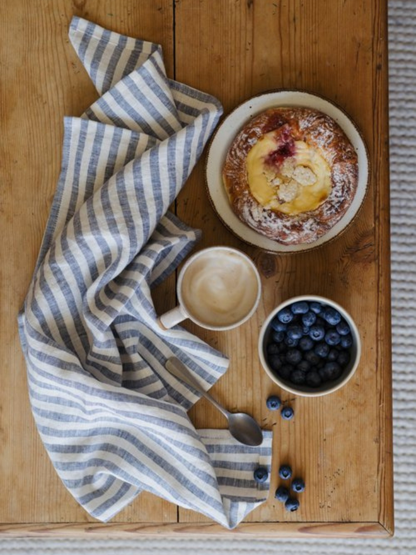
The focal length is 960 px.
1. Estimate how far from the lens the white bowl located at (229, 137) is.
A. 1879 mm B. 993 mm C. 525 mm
B.
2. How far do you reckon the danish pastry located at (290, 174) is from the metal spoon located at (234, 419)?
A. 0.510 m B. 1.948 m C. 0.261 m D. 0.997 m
C.
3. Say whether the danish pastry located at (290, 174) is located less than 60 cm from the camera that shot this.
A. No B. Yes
A.
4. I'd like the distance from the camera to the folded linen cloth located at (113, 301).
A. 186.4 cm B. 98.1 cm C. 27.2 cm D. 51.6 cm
B.
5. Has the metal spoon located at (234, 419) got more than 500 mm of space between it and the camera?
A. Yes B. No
A.
